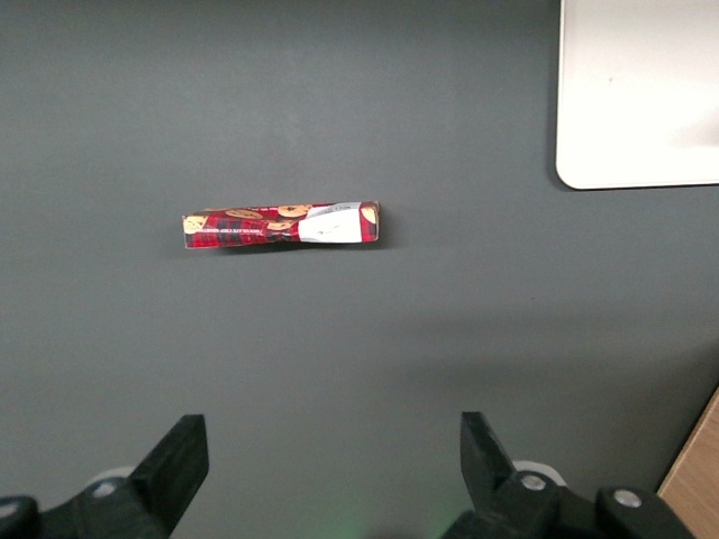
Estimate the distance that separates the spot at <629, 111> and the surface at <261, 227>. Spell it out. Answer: forty-nine centimetres
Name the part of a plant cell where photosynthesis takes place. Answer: The chloroplast
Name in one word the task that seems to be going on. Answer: Grasping
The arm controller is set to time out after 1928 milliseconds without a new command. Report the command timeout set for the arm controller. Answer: The command timeout is 1928 milliseconds.
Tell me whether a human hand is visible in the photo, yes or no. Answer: No, there is no human hand in view.
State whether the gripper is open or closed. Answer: Wide open
